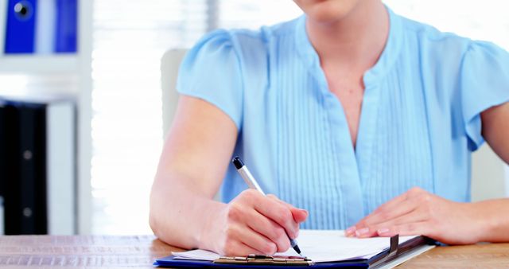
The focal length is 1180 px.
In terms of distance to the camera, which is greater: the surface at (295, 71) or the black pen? I think the surface at (295, 71).
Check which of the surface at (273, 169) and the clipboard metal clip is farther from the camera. The surface at (273, 169) is the farther one.
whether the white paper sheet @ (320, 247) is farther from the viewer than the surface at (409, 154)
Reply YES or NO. NO
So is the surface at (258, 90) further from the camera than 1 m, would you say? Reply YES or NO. YES
